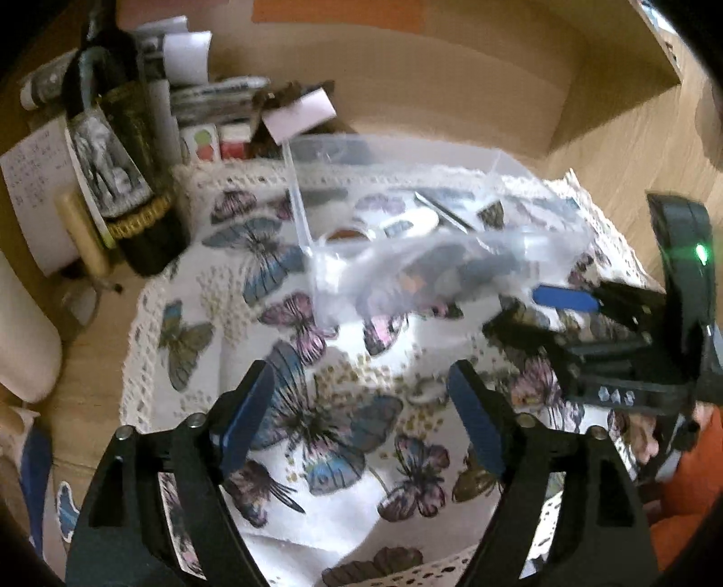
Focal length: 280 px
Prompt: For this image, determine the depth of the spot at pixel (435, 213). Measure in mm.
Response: About 258 mm.

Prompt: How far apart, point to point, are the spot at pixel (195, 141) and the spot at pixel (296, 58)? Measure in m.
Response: Around 0.167 m.

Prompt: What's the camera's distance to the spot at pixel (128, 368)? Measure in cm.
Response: 13.9 cm, roughly.

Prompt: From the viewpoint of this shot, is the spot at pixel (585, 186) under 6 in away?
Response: no

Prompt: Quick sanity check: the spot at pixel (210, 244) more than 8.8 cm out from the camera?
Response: yes

